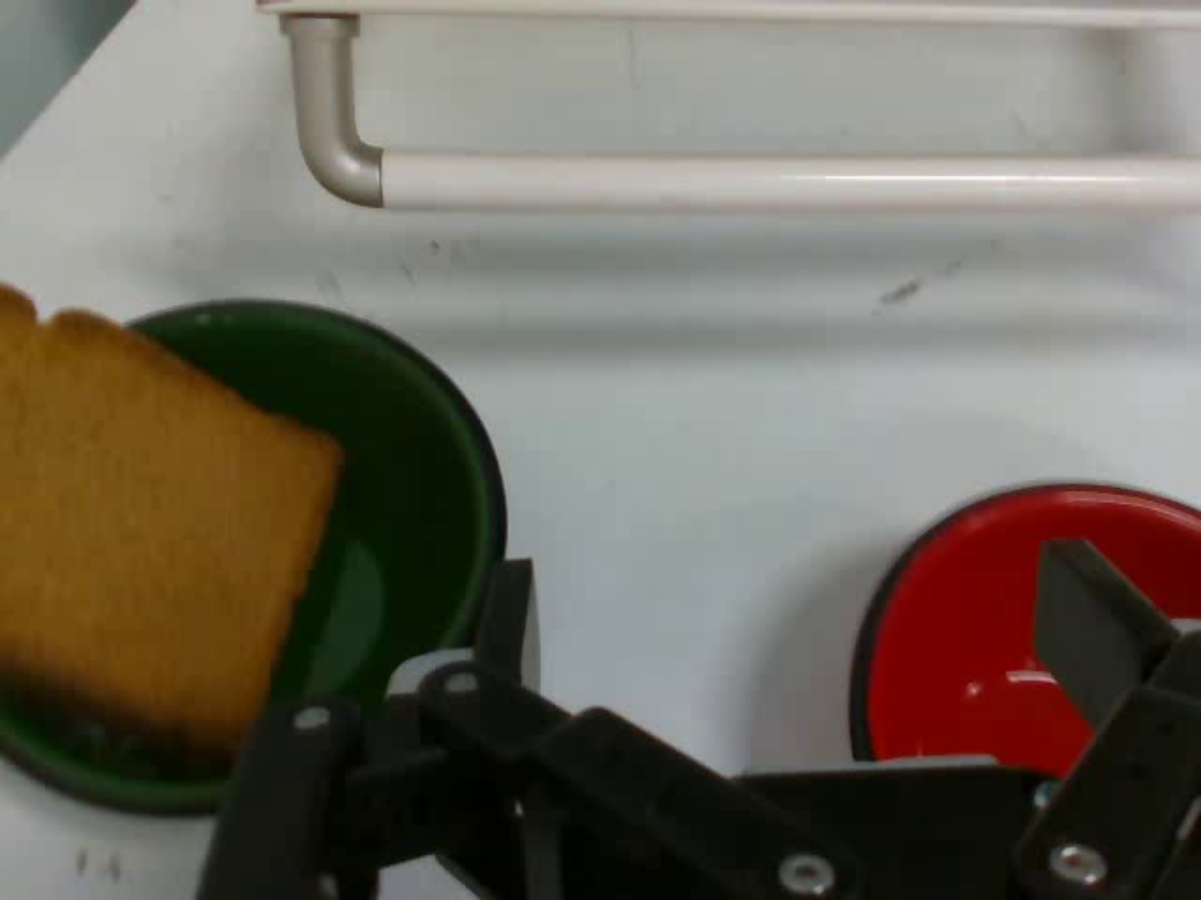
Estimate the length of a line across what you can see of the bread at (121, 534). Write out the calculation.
Physical span ~ 10.0 cm
Edge pixels: (70, 699), (177, 358)
Apparent span = sqrt((177 - 70)**2 + (699 - 358)**2) = 357 px
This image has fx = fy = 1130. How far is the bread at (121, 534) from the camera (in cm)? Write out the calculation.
Depth = focal length * physical span / apparent span = 1130 * 10.0 / 357 = 31.7 cm
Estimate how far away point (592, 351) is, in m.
0.420
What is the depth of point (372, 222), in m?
0.444
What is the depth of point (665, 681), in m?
0.364
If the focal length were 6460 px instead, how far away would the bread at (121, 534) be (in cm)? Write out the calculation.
Depth = focal length * physical span / apparent span = 6460 * 10.0 / 357 = 181.0 cm
